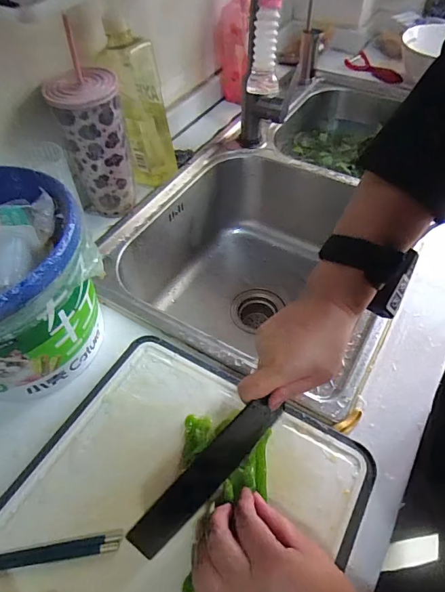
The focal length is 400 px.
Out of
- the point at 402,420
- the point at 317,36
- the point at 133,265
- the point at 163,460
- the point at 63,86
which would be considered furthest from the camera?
the point at 317,36

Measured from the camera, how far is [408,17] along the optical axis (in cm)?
101.0

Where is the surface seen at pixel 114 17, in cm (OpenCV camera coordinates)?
(-14.7, -38.0, 53.9)

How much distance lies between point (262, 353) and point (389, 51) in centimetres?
101.6

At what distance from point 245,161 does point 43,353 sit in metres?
0.545

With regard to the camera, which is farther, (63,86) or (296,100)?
(296,100)

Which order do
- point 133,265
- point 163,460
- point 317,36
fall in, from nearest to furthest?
point 163,460, point 133,265, point 317,36

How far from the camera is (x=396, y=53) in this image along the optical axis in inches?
39.58

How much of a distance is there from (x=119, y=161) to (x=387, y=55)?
0.817m

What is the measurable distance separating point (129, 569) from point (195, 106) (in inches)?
31.29

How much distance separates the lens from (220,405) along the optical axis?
0.426 meters

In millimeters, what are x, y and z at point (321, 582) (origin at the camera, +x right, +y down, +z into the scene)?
(70, 203, 280)

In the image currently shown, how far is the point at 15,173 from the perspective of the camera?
429 millimetres

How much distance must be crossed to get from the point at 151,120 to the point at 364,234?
444 millimetres

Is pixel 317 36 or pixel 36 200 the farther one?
pixel 317 36

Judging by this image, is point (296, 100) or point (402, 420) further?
point (296, 100)

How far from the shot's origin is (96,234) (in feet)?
2.061

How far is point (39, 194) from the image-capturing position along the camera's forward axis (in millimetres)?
428

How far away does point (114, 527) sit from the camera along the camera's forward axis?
0.355 metres

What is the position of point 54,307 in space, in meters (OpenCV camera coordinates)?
(-0.160, 0.011, 0.377)

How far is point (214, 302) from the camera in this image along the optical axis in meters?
0.789

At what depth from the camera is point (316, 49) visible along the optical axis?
35.93 inches

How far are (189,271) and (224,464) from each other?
19.34 inches
